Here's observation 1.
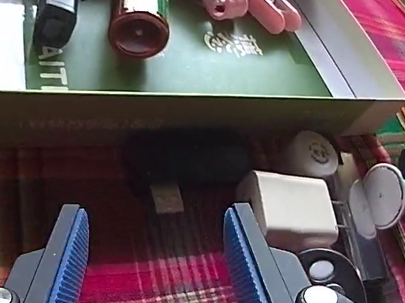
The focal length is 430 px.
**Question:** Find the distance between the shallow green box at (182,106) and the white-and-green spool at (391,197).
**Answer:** 4.6 inches

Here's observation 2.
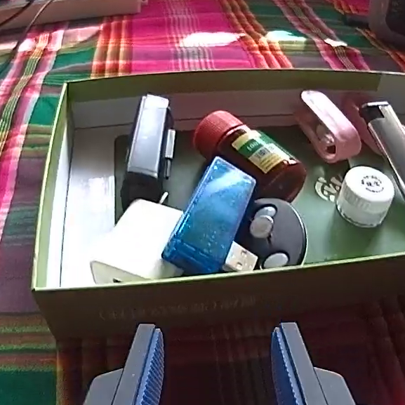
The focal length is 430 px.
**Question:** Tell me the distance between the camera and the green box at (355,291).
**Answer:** 6.7 inches

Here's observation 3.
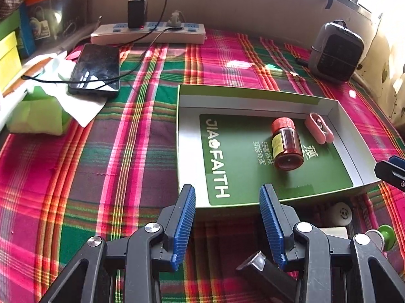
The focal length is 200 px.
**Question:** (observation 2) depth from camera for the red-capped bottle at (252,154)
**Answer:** 7.8 inches

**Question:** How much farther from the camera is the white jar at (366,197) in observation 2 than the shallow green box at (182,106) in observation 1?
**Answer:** 1.1 inches

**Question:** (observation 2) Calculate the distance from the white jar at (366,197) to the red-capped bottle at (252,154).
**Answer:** 2.3 inches

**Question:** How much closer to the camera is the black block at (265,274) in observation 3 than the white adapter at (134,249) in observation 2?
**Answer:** 2.1 inches

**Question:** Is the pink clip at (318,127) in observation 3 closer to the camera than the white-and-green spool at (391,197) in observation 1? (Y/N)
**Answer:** N

